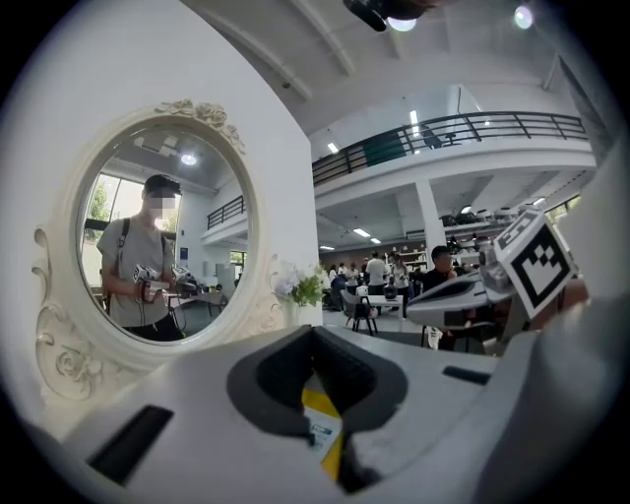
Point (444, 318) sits 12cm from the camera.
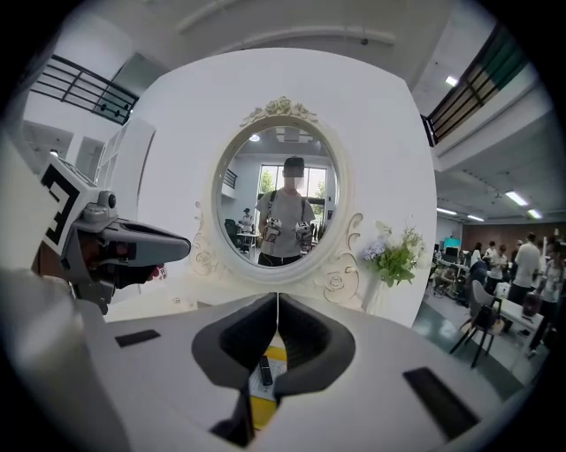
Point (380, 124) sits 37cm from the camera.
